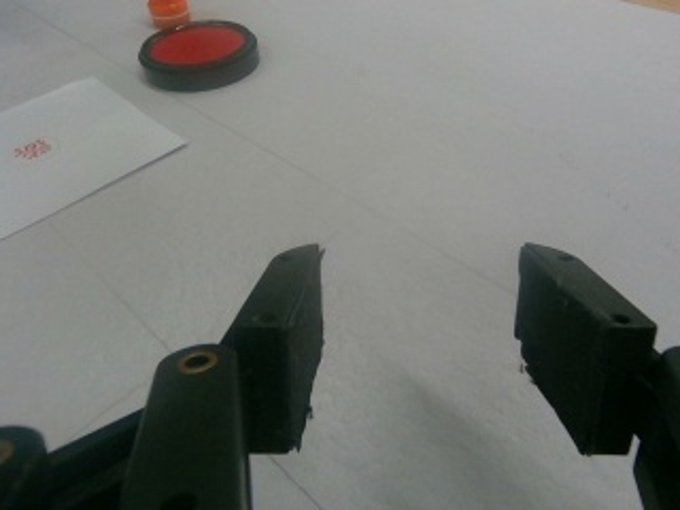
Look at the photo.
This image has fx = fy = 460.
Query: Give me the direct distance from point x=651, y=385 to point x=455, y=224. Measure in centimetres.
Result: That's roughly 12.3 cm.
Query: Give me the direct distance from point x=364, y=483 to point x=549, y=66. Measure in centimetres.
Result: That's roughly 25.4 cm.
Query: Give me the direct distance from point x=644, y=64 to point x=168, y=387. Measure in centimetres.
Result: That's roughly 31.4 cm.
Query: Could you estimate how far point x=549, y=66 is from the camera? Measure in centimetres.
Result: Estimated at 26.5 cm.
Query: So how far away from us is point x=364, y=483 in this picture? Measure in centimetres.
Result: That's 12.2 cm.
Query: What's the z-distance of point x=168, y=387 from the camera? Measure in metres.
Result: About 0.064 m.
